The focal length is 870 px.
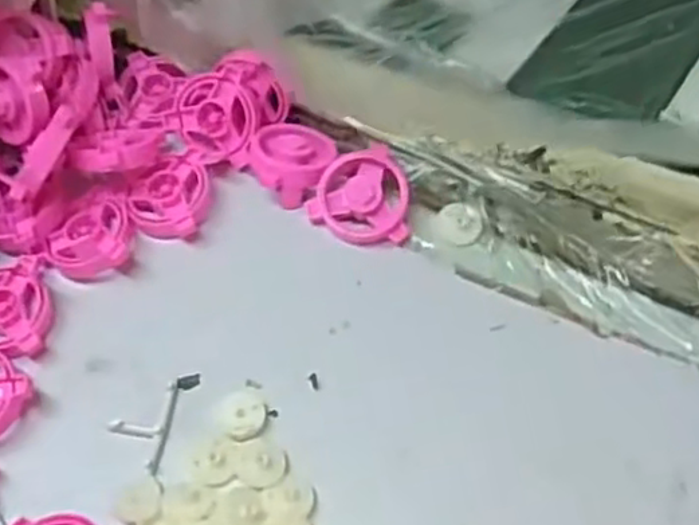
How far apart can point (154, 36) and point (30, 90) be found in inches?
2.86

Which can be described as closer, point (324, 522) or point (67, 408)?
point (324, 522)

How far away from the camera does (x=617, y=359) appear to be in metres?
0.43

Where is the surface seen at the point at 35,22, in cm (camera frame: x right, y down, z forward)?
(-17.4, -13.3, 47.4)

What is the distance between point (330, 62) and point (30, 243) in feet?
0.65

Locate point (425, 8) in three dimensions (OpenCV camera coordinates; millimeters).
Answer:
(47, -156, 543)

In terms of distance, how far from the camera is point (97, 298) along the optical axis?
45.1cm

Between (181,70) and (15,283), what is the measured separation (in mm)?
163

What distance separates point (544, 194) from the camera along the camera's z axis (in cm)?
46.3

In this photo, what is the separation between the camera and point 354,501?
392mm

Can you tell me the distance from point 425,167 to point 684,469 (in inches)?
7.72

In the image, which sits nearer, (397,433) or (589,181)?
(397,433)

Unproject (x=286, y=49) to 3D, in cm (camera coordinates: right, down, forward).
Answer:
(-3.7, -12.5, 51.0)

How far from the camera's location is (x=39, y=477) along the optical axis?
0.40 m

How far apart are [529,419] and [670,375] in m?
0.07

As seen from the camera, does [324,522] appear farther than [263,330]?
No

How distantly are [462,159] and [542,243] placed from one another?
62 millimetres

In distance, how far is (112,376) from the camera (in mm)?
429

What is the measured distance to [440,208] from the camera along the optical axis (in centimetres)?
46.9

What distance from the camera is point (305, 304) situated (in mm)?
449

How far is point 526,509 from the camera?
39.1 cm
